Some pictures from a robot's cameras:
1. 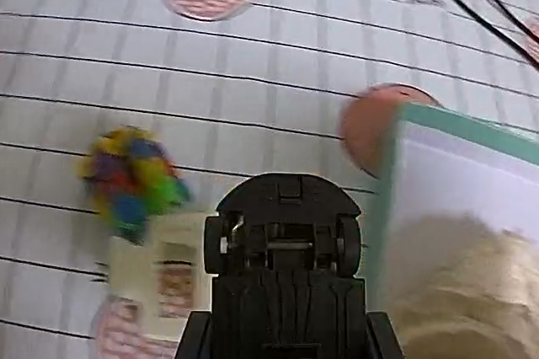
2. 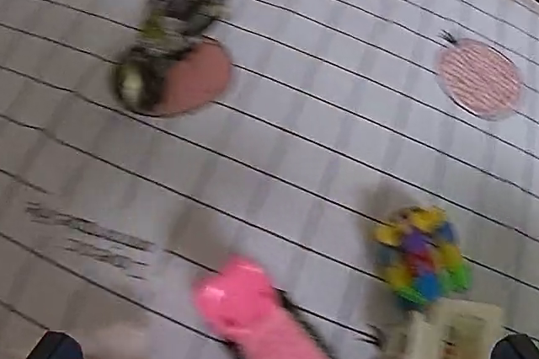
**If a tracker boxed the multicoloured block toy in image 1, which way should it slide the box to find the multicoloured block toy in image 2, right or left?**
right

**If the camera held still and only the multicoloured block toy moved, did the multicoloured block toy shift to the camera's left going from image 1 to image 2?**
no

